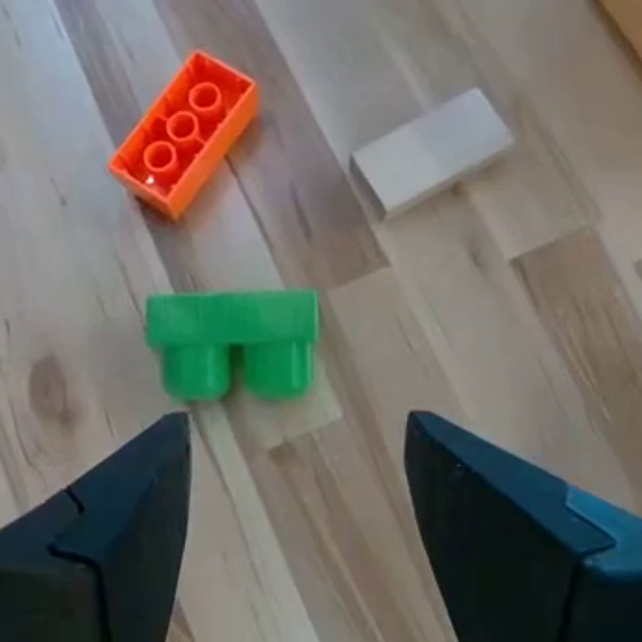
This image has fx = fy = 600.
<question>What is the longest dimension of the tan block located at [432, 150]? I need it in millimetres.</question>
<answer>62 millimetres</answer>
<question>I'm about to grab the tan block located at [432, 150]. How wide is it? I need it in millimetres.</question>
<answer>32 millimetres</answer>
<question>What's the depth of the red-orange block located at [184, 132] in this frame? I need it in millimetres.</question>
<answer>258 millimetres</answer>
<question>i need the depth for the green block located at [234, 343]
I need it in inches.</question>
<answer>8.6 inches</answer>
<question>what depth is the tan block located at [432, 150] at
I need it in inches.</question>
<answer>9.6 inches</answer>
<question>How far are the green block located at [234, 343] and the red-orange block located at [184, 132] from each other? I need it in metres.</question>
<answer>0.101 metres</answer>
